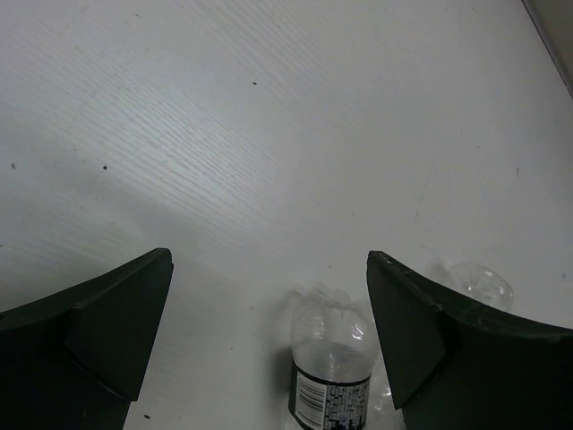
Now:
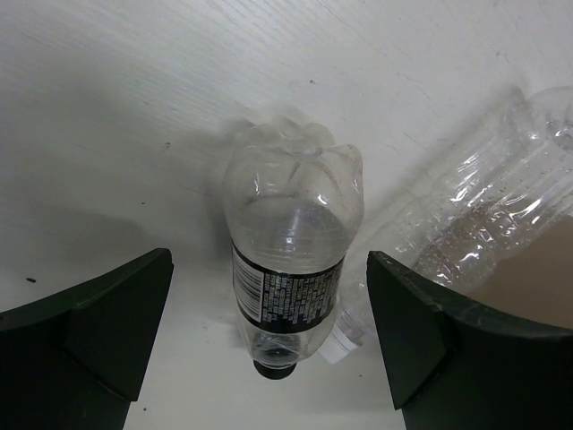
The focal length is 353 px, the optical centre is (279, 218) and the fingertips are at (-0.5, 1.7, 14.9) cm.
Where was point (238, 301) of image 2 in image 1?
[298, 419]
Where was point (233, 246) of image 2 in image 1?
[298, 371]
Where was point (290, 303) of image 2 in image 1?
[344, 408]
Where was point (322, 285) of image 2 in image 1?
[363, 392]
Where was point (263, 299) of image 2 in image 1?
[325, 408]
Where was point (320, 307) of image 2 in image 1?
[361, 414]
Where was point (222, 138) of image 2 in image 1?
[282, 302]
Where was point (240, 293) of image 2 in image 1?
[302, 409]
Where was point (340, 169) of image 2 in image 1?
[360, 315]
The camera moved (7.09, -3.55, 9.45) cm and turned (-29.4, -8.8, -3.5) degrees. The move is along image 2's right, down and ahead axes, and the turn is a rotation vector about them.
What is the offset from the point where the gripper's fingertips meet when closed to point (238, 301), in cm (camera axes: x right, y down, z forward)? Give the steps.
Same point in image 1: (298, 419)
Lens distortion: small
Corrected for the turn = (298, 419) rotated by (29.4, 8.8, 3.5) degrees = (342, 223)
Parallax in x = 342 − 238 = 104 px
Pixels from centre = 342 − 279 = 63 px
Depth = (focal length × move right − pixels from centre × move ahead) ÷ parallax = (353 × 7.09 − 63 × 9.45) ÷ 104 = (2502.77 − 595.35) ÷ 104 = 1907.42 ÷ 104 = 18.3 cm
Right of the camera = (x − centre x) × depth ÷ focal length = (238 − 279) × 18.3 ÷ 353 = -2.1 cm
Down from the camera = (y − centre y) × depth ÷ focal length = (301 − 218) × 18.3 ÷ 353 = 4.3 cm
Offset = (right, down, depth) − fingertips = (-2.1, 4.3, 18.3) − (-0.5, 1.7, 14.9) = (-1.6, 2.6, 3.4) cm
Would closing now pinch that exact spot? no
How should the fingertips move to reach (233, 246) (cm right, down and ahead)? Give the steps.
Same point in image 1: (298, 371)
Lens distortion: small
Corrected for the turn = (298, 371) rotated by (29.4, 8.8, 3.5) degrees = (347, 184)
Parallax in x = 347 − 233 = 114 px
Pixels from centre = 347 − 279 = 68 px
Depth = (focal length × move right − pixels from centre × move ahead) ÷ parallax = (353 × 7.09 − 68 × 9.45) ÷ 114 = (2502.77 − 642.6) ÷ 114 = 1860.17 ÷ 114 = 16.3 cm
Right of the camera = (x − centre x) × depth ÷ focal length = (233 − 279) × 16.3 ÷ 353 = -2.1 cm
Down from the camera = (y − centre y) × depth ÷ focal length = (246 − 218) × 16.3 ÷ 353 = 1.3 cm
Offset = (right, down, depth) − fingertips = (-2.1, 1.3, 16.3) − (-0.5, 1.7, 14.9) = (-1.6, -0.4, 1.4) cm
Would closing now pinch that exact spot? maybe
